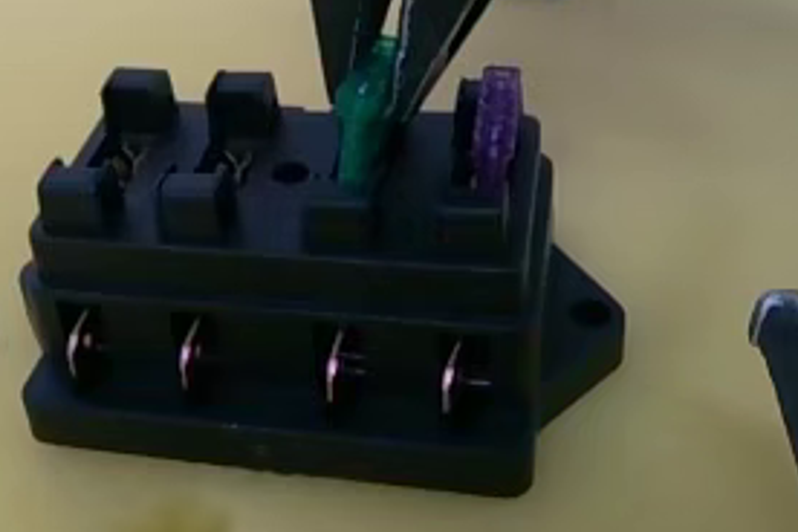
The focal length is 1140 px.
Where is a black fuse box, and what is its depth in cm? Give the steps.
Pixel: (247, 313)
Edges: (31, 238), (618, 304)
Size in the image = √((618 - 31)² + (304 - 238)²) = 591 px
Actual size ≈ 7.5 cm
Distance = focal length · actual size / size in the image = 1140 · 7.5 / 591 = 14.5 cm
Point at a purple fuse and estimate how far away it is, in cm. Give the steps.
Pixel: (498, 105)
Edges: (486, 195), (505, 67)
Size in the image = √((505 - 486)² + (195 - 67)²) = 129 px
Actual size ≈ 1.5 cm
Distance = focal length · actual size / size in the image = 1140 · 1.5 / 129 = 13.3 cm
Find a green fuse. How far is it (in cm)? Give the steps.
Pixel: (362, 105)
Edges: (354, 188), (369, 53)
Size in the image = √((369 - 354)² + (188 - 53)²) = 136 px
Actual size ≈ 1.6 cm
Distance = focal length · actual size / size in the image = 1140 · 1.6 / 136 = 13.4 cm
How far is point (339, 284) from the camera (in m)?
0.132
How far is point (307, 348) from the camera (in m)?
0.139
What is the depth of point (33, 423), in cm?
14.9
